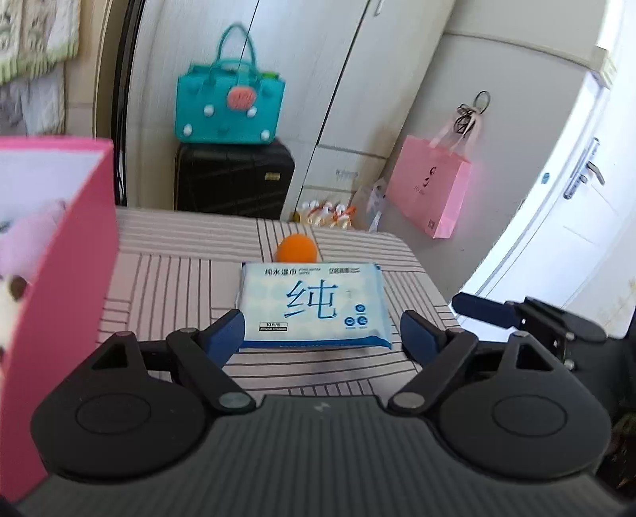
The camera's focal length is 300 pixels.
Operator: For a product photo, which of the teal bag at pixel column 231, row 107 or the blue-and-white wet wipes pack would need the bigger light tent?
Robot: the teal bag
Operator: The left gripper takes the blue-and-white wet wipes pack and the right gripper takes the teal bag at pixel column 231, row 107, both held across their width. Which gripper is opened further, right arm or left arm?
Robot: right arm
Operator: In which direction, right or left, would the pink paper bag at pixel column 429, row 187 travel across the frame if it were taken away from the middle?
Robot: right
